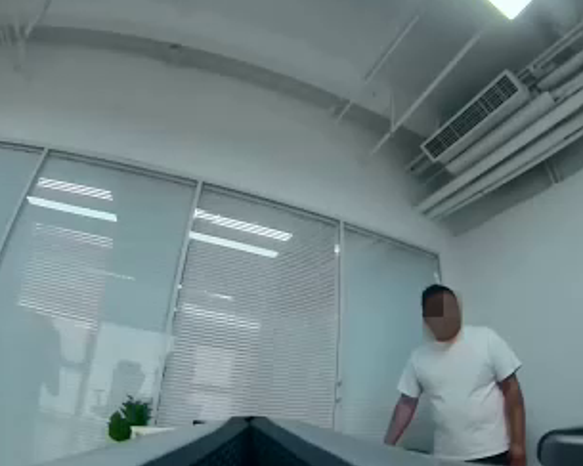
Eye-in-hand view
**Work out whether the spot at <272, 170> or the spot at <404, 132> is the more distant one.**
The spot at <404, 132>.

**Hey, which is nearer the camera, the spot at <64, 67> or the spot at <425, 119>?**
The spot at <64, 67>.

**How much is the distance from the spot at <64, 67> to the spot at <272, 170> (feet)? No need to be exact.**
Roughly 7 ft.

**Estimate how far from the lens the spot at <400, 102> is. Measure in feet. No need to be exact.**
Roughly 9 ft.

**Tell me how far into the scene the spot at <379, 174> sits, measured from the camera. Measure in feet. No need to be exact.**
Roughly 9 ft.

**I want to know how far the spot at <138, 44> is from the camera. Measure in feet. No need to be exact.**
Roughly 7 ft.

